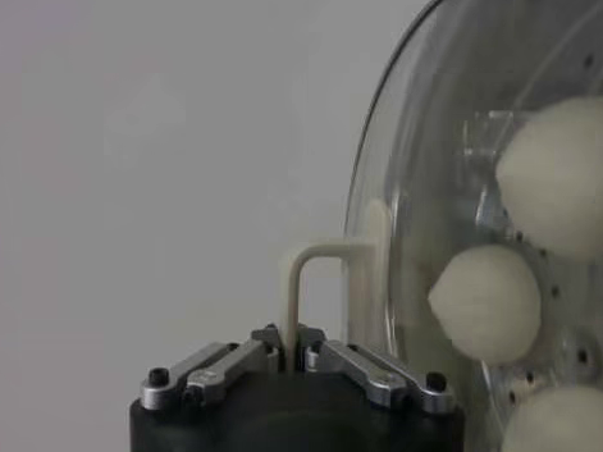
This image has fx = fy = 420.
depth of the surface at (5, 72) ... 47cm
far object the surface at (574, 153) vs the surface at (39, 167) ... The surface at (39, 167)
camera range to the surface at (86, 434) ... 47cm
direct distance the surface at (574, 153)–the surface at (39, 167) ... 52cm
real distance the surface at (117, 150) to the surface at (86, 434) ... 34cm
